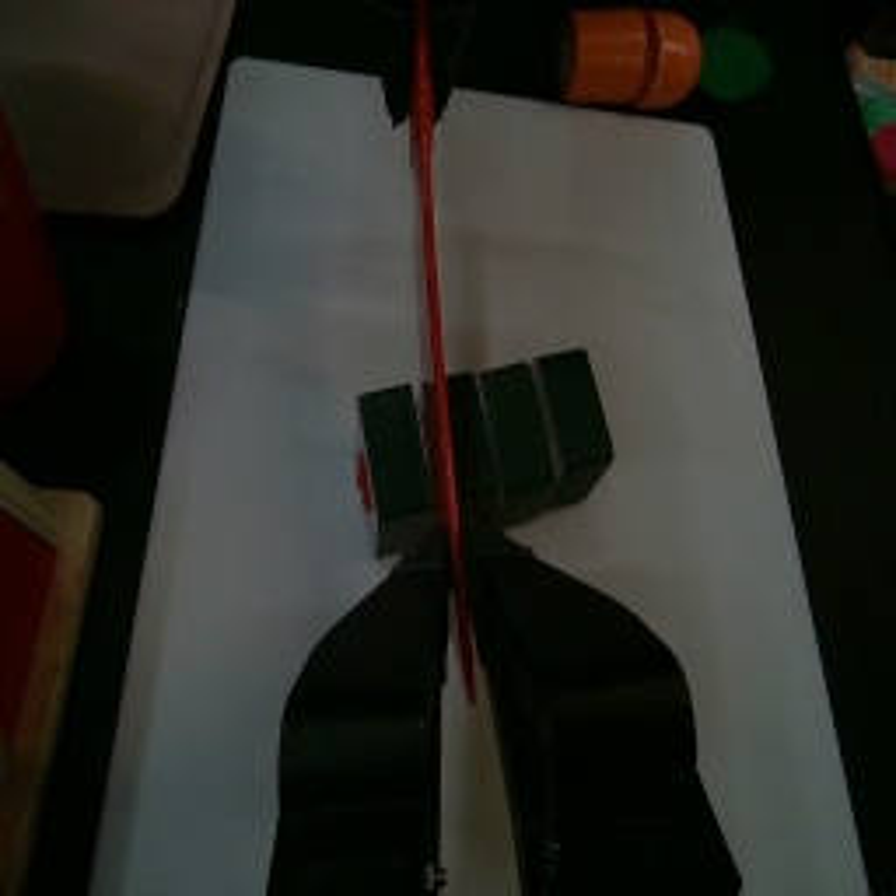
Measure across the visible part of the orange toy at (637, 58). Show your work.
Real size ≈ 6.4 cm
Endpoints: (567, 54), (700, 63)
Size in the image = sqrt((700 - 567)^2 + (63 - 54)^2) = 133 px
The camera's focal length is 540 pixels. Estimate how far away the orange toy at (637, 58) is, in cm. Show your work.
Depth = focal length * real size / size in the image = 540 * 6.4 / 133 = 26.0 cm
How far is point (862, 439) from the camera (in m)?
0.220
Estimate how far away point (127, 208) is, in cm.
21.6
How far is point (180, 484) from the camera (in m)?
0.184
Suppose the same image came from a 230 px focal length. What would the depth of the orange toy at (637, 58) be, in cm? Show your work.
Depth = focal length * real size / size in the image = 230 * 6.4 / 133 = 11.1 cm
